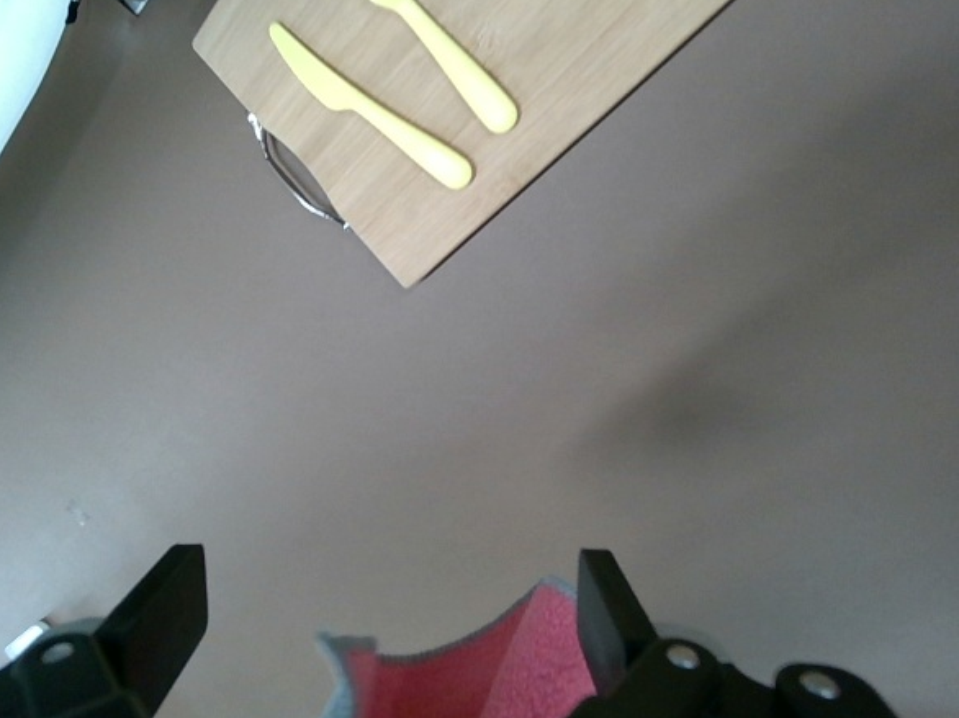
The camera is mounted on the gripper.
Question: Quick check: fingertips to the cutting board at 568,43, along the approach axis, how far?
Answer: Approximately 23.8 cm.

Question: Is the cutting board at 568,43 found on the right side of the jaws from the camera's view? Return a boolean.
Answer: True

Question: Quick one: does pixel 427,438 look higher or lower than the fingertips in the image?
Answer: Higher.

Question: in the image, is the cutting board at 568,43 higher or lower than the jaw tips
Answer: Higher.

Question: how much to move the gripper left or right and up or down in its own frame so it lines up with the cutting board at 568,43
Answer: Right 9.0 cm, then up 20.6 cm.

